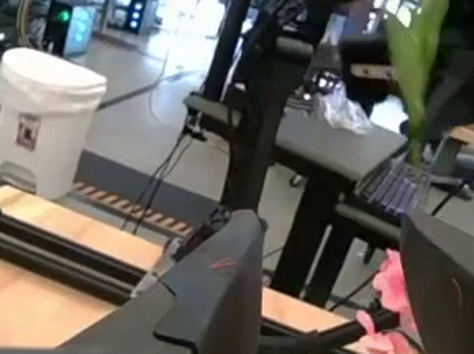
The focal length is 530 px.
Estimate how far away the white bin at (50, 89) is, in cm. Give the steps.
True size ~ 39.2 cm
Edges: (0, 109), (83, 139)
Size in the image = sqrt((83 - 0)**2 + (139 - 109)**2) = 88 px
Distance = focal length * true size / size in the image = 530 * 39.2 / 88 = 236.1 cm
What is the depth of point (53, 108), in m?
2.391
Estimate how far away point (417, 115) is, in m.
0.369
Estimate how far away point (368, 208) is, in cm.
119.7
